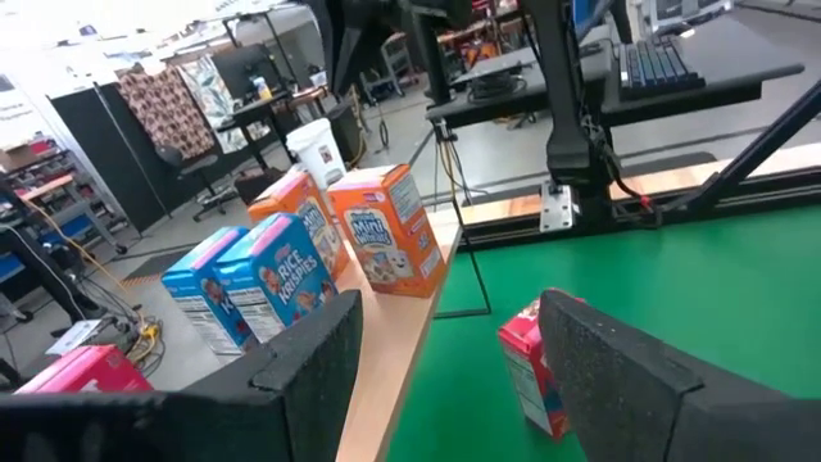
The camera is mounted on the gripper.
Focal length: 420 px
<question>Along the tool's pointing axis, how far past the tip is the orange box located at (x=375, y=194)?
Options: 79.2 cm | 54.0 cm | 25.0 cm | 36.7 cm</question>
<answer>25.0 cm</answer>
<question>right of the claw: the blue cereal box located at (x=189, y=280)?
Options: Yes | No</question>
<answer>No</answer>
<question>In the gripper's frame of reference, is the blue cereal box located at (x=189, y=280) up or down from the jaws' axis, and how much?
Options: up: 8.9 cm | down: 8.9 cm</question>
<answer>down: 8.9 cm</answer>
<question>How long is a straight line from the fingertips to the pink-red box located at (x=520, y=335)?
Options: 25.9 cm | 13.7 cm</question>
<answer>25.9 cm</answer>
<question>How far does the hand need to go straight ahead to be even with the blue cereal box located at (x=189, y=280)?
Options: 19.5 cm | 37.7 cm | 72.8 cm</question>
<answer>19.5 cm</answer>
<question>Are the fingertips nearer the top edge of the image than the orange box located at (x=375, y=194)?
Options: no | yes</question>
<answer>no</answer>
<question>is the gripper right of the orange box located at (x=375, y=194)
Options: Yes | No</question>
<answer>Yes</answer>
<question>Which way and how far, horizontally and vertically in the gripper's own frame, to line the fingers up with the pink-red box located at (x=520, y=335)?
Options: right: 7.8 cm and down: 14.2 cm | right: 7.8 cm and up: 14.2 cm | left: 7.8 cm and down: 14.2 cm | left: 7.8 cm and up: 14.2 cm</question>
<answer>right: 7.8 cm and down: 14.2 cm</answer>
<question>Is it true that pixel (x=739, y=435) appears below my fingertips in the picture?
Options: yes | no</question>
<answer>yes</answer>
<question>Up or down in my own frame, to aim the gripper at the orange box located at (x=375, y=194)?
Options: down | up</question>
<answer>down</answer>
